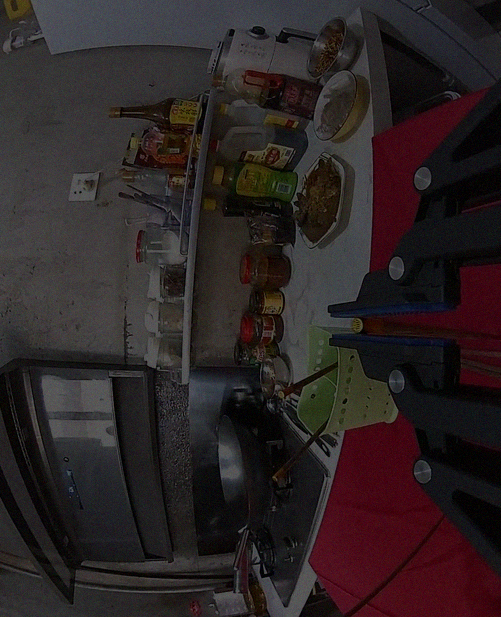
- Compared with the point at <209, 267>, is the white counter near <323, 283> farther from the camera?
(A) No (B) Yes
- A
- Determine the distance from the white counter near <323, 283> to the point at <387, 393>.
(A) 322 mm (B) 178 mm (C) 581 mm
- A
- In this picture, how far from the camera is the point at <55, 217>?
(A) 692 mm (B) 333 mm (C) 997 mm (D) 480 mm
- A
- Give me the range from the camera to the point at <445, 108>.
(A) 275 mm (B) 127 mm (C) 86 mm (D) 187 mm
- A
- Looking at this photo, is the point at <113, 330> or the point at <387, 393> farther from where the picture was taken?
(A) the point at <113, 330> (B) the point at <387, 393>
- A
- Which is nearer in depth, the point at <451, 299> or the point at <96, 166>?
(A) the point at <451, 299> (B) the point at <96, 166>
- A
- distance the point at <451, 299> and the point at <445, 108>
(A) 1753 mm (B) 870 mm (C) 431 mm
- C
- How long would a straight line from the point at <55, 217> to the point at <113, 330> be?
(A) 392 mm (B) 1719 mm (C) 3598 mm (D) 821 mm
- A
